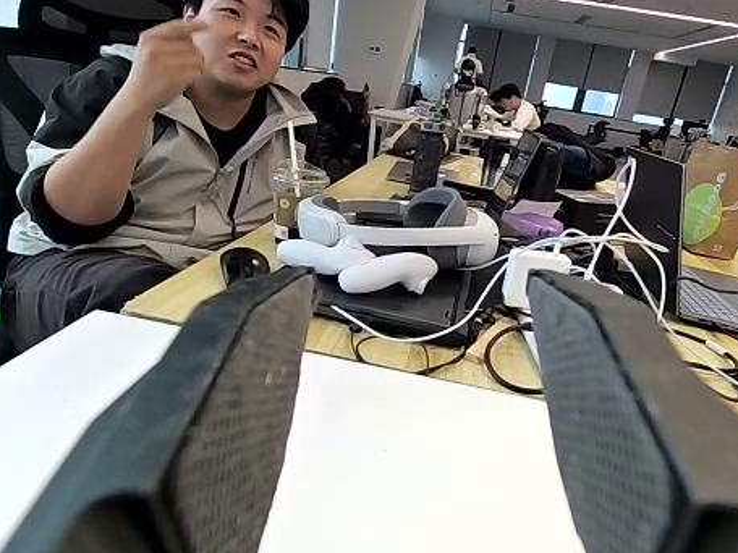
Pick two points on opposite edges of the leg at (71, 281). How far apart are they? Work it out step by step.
Actual size ≈ 22.6 cm
Endpoints: (2, 311), (135, 255)
Size in the image = √((135 − 2)² + (311 − 255)²) = 144 px
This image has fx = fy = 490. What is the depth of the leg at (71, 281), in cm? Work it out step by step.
Depth = focal length × actual size / size in the image = 490 × 22.6 / 144 = 76.9 cm
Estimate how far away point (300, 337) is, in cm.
9.3
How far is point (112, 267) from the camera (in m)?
0.792
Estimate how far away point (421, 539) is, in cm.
33.7
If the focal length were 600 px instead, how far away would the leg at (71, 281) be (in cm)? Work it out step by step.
Depth = focal length × actual size / size in the image = 600 × 22.6 / 144 = 94.2 cm
